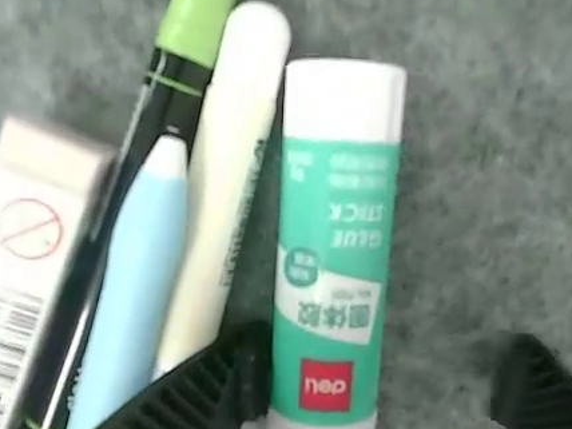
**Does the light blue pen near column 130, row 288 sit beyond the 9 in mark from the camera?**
No

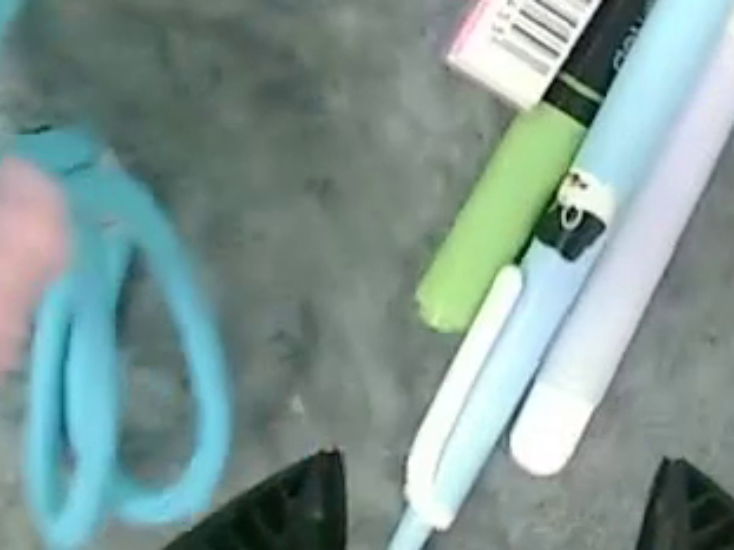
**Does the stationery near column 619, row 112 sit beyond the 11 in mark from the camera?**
No

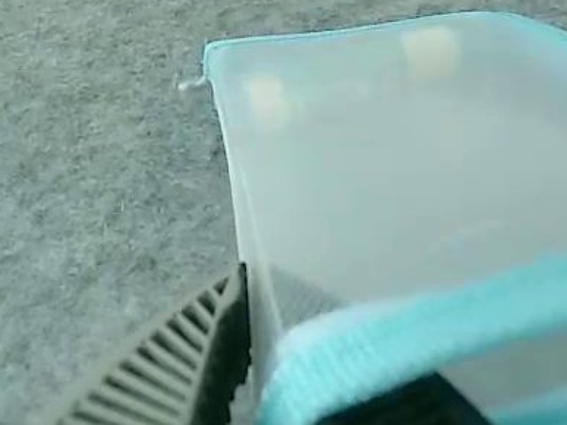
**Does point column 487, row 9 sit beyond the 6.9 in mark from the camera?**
Yes

